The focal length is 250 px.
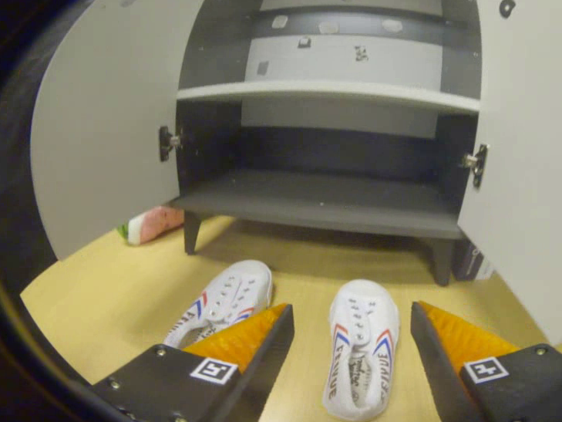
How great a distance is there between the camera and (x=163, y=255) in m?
0.433

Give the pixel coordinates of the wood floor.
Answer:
[113, 300]

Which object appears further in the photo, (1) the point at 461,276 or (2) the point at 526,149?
(1) the point at 461,276

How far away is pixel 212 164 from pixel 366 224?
35.5 cm

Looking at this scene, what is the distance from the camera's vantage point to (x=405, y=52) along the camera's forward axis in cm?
43.2

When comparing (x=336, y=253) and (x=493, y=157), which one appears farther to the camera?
(x=336, y=253)

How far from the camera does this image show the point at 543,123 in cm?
11.6

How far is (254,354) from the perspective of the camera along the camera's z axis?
0.308 feet

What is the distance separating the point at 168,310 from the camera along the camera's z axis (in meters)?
0.306

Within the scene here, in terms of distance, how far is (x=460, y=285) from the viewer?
332 mm

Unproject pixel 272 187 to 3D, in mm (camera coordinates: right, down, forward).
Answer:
(-18, -54, 495)

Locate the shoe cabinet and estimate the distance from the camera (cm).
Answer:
(321, 200), 42.8 cm

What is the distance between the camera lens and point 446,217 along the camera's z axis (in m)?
0.334

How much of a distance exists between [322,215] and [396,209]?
0.439 ft

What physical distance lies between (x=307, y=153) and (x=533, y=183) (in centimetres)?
52.5

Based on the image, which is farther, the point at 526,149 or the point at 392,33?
the point at 392,33

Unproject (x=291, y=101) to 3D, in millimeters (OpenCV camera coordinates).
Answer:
(9, -297, 544)

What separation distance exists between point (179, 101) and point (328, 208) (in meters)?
0.328

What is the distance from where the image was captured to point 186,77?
0.353m
